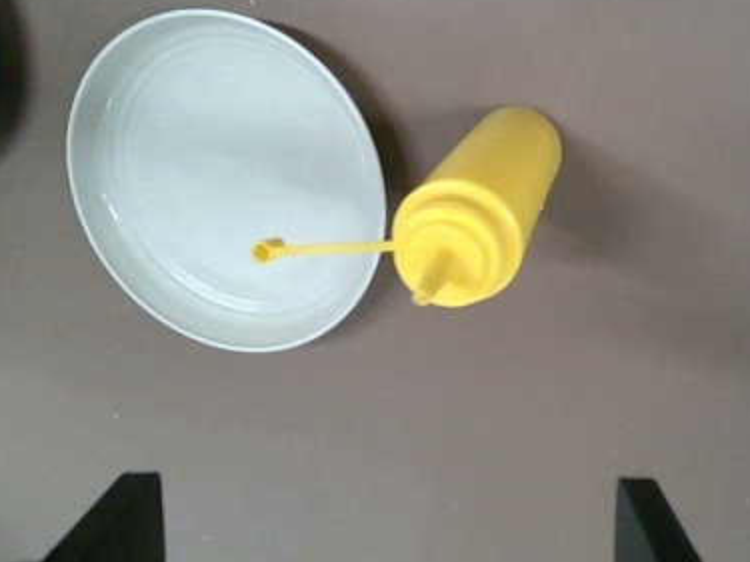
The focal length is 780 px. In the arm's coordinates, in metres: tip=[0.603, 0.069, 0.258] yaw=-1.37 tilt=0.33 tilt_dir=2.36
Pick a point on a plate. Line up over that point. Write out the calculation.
Plate: at (217, 141)
Spot straight below the gripper: (508, 281)
Offset right in the picture ~ -0.194 m
Offset up in the picture ~ 0.016 m
Picture right, in the arm's axes = (cos(yaw), sin(yaw)) = (cos(-1.37), sin(-1.37)) = (0.199, -0.980)
Picture up, in the arm's axes = (-sin(yaw), cos(yaw)) = (0.980, 0.199)
Move = offset right * picture right + offset up * picture up = -0.194 * (0.199, -0.980) + 0.016 * (0.980, 0.199) = (-0.023, 0.193) m
New position = tip + move = (0.603, 0.069) + (-0.023, 0.193) = (0.580, 0.262) m
Distance to move = sqrt((-0.023)**2 + 0.193**2) = 0.194 m
Already lined up (within 0.02 m)? 0.194 >= 0.02, so no
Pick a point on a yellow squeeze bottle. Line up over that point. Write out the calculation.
Yellow squeeze bottle: at (463, 229)
Spot straight below the gripper: (508, 281)
Offset right in the picture ~ -0.015 m
Offset up in the picture ~ 0.020 m
Picture right, in the arm's axes = (cos(yaw), sin(yaw)) = (cos(-1.37), sin(-1.37)) = (0.199, -0.980)
Picture up, in the arm's axes = (-sin(yaw), cos(yaw)) = (0.980, 0.199)
Move = offset right * picture right + offset up * picture up = -0.015 * (0.199, -0.980) + 0.020 * (0.980, 0.199) = (0.017, 0.019) m
New position = tip + move = (0.603, 0.069) + (0.017, 0.019) = (0.620, 0.088) m
Distance to move = sqrt(0.017**2 + 0.019**2) = 0.025 m
Already lined up (within 0.02 m)? 0.025 >= 0.02, so no
